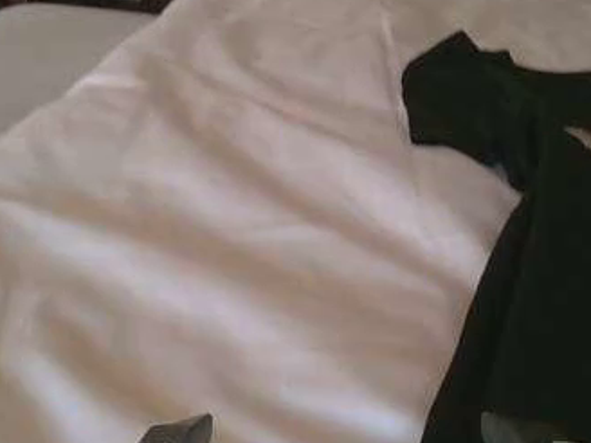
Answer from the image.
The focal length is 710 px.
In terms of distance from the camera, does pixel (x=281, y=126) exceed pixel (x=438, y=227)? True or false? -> True.
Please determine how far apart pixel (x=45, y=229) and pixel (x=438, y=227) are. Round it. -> About 22 cm.
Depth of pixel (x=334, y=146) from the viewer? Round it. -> About 51 cm.
